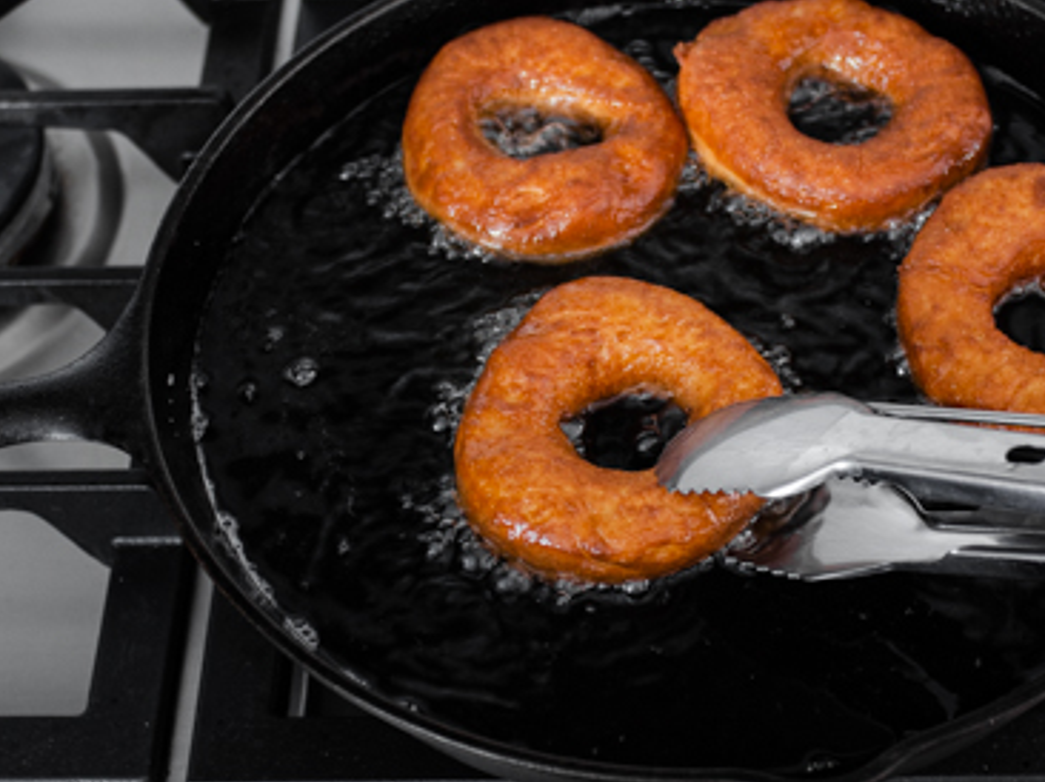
The real width of the golden brown doughnut at (575, 381) is roughly 9.6 centimeters.
Between the cast iron skillet at (398, 332) and the metal tongs at (920, 492), the greater distance from the camera belongs to the cast iron skillet.
The distance between the camera and the golden brown doughnut at (575, 381) comes out to 77.1 centimeters.
